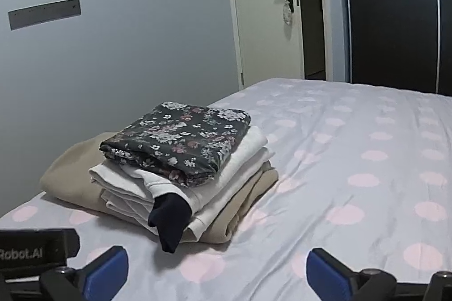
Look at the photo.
The beige garment near (68, 171) should sit in the middle of the final image. Adding canvas is not allowed, only trimming: which side, left or right? Answer: right
Which side of centre would the beige garment near (68, 171) appear on in a copy of this photo wrongly mirrored left-to-right twice, right or left? Answer: left
